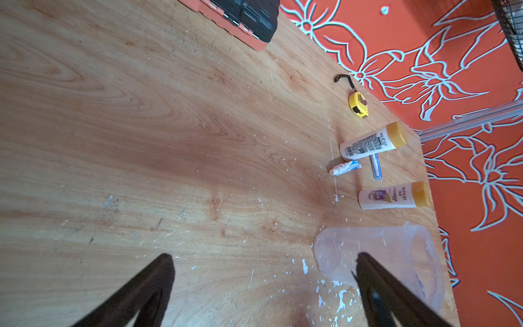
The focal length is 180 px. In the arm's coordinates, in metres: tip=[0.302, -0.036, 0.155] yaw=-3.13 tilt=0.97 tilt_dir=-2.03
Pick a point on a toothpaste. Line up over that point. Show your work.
Toothpaste: at (345, 167)
Going straight down, the gripper lands at: (195, 245)
Error right in the picture ≈ 0.278 m
Error up in the picture ≈ 0.127 m
Picture right, in the arm's axes = (cos(yaw), sin(yaw)) = (cos(-3.13), sin(-3.13)) = (-1.000, -0.012)
Picture up, in the arm's axes = (-sin(yaw), cos(yaw)) = (0.012, -1.000)
Move = error right * picture right + error up * picture up = 0.278 * (-1.000, -0.012) + 0.127 * (0.012, -1.000) = (-0.276, -0.130) m
Target = tip + move = (0.302, -0.036) + (-0.276, -0.130) = (0.026, -0.166) m
Distance to move = sqrt((-0.276)^2 + (-0.130)^2) = 0.305 m
Lined up before moving (within 0.02 m)? 0.305 >= 0.02, so no
